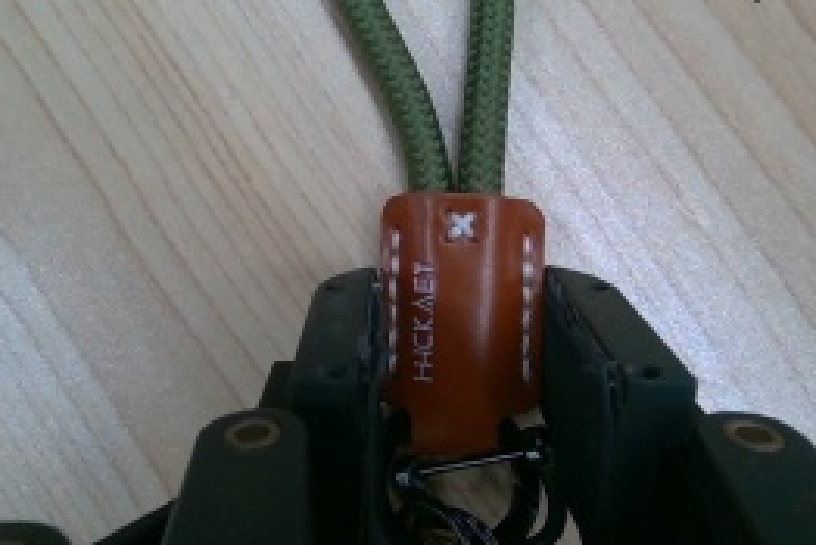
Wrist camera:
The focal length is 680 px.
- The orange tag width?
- It's about 0.8in across.
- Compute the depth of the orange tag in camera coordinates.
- Depth: 3.3in.
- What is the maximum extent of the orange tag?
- Best guess, 1.3in.
